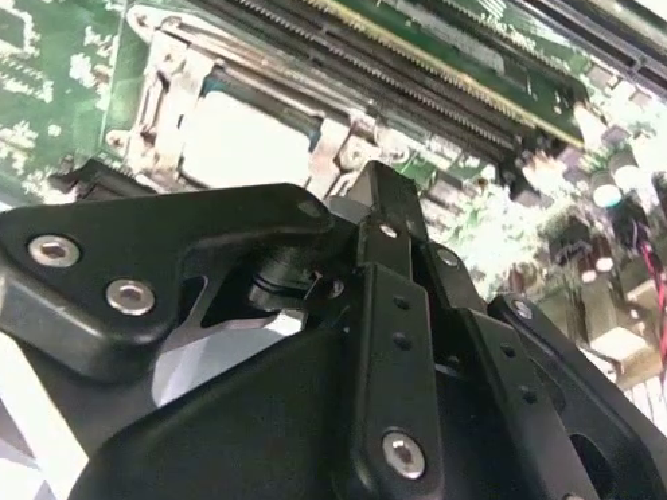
1. which of the surface at (549, 305) and the cpu near (242, 140) does the camera see from farther away
surface at (549, 305)
2. Compute the norm of the vector from the surface at (623, 210) to the cpu near (242, 140). Give it in cm. No need to be exact. Number only.
14
3. how far away is the surface at (623, 210) from the camera in this shot
Give it in cm. No need to be exact. Number only.
18
4. Estimate the distance from the camera to the surface at (132, 222). Give it in cm. No need to be exact. Number only.
8
5. What is the distance between the camera and the surface at (410, 328) (cm)? No need to be exact. Number only.
9
6. Pick the nearer of the surface at (543, 295) and the surface at (394, 434).
surface at (394, 434)
7. Depth estimate for the surface at (219, 433), please. Give it in cm. No need to be exact. Number only.
6
